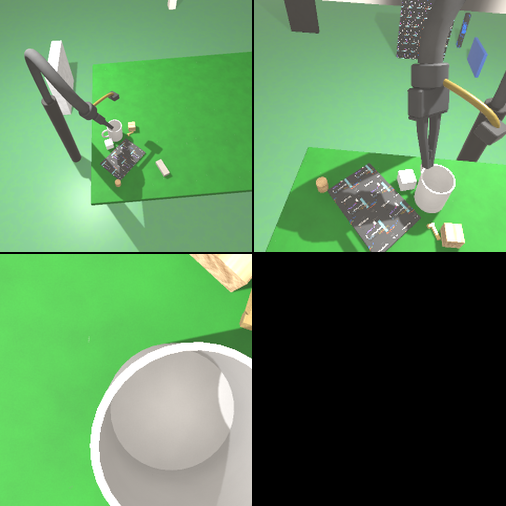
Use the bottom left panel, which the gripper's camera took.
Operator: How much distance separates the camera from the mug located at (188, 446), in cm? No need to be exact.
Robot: 26
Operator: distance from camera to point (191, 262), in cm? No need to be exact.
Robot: 26
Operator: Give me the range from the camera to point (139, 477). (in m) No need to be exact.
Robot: 0.23
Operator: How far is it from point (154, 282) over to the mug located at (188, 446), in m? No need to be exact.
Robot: 0.10
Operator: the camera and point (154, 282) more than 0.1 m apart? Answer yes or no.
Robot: Yes
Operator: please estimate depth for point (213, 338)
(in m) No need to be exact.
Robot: 0.26
